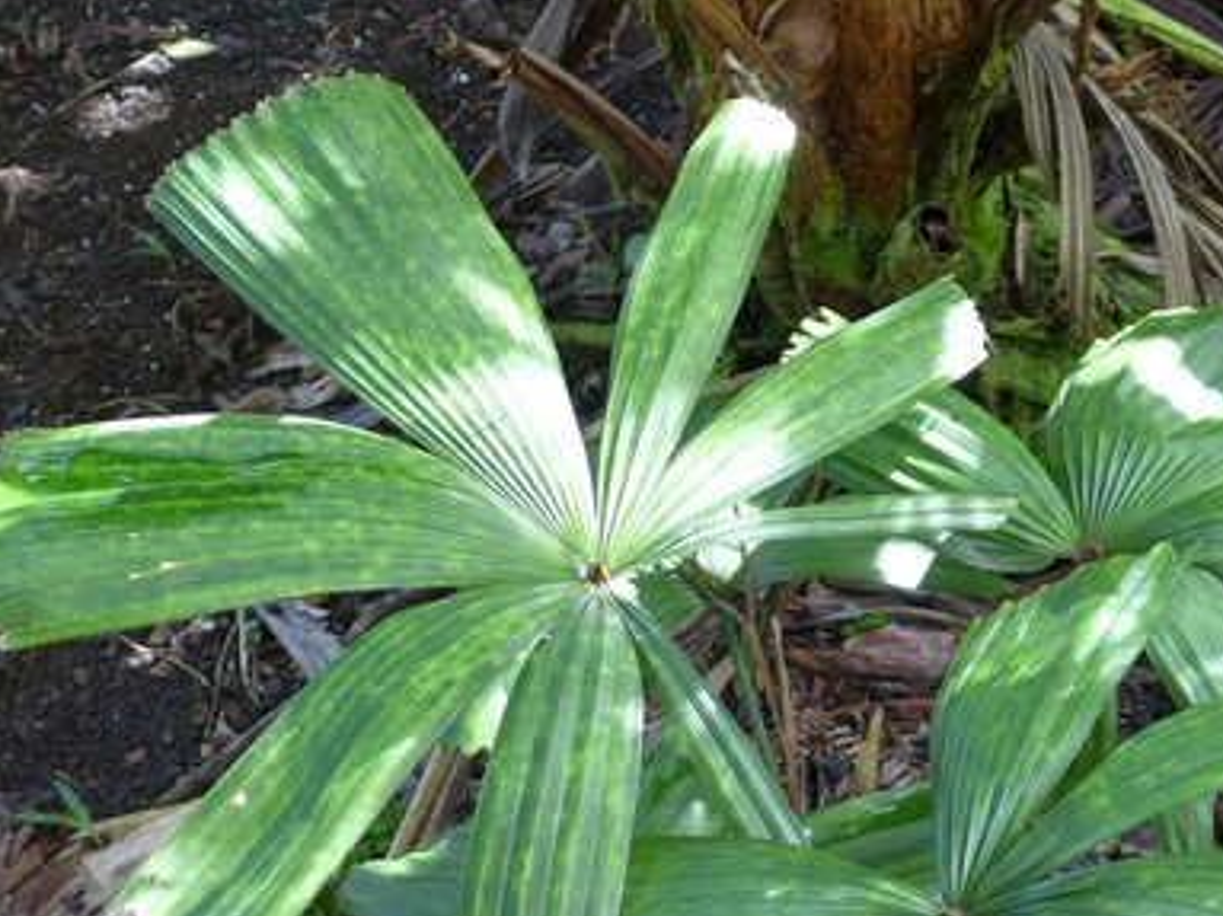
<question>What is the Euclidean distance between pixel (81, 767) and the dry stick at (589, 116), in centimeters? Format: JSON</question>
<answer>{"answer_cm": 92.8}</answer>
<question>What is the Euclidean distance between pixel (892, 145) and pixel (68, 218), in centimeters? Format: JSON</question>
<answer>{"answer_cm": 125.4}</answer>
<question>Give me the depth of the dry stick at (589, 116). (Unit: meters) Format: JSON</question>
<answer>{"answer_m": 2.492}</answer>
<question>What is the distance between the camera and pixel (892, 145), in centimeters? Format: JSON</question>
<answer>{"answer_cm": 261.6}</answer>
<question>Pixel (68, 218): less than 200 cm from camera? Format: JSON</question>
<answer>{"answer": false}</answer>
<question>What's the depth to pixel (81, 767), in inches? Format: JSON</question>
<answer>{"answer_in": 112.5}</answer>
